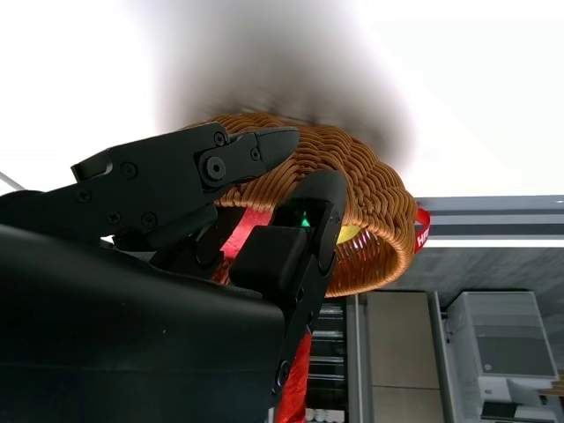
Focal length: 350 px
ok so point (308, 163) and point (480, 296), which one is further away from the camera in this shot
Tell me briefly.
Farther: point (480, 296)
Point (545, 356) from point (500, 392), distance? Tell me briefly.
roughly 0.34 m
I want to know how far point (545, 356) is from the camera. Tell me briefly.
Its depth is about 2.00 m.
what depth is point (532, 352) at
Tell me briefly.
The depth is 2.01 m.
